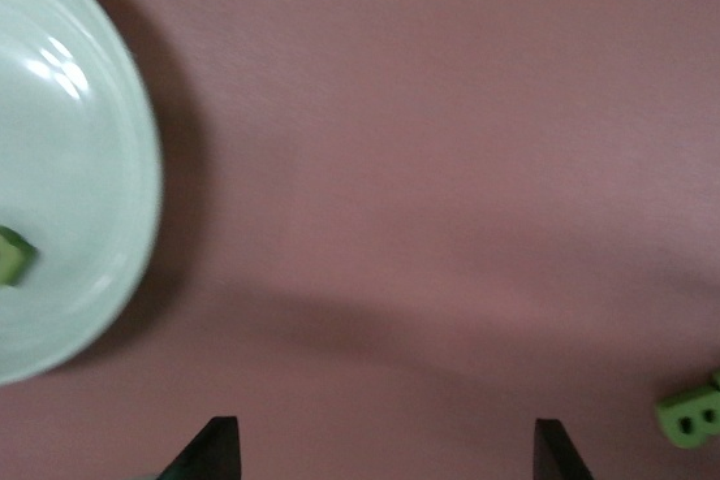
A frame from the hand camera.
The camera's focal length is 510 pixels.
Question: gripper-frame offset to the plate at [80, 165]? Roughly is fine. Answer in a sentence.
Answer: In the gripper's own frame, the offset from the fingertips to the plate at [80, 165] is 14 cm to the left, 10 cm up and 7 cm forward.

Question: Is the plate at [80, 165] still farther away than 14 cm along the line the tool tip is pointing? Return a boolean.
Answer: False

